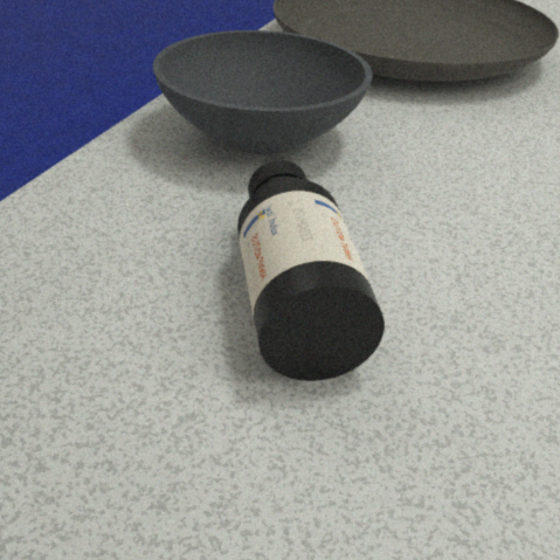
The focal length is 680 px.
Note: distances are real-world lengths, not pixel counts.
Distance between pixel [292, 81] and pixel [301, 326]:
25.7 centimeters
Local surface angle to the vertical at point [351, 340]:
0°
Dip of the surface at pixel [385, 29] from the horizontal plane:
0°
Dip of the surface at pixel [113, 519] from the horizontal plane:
0°
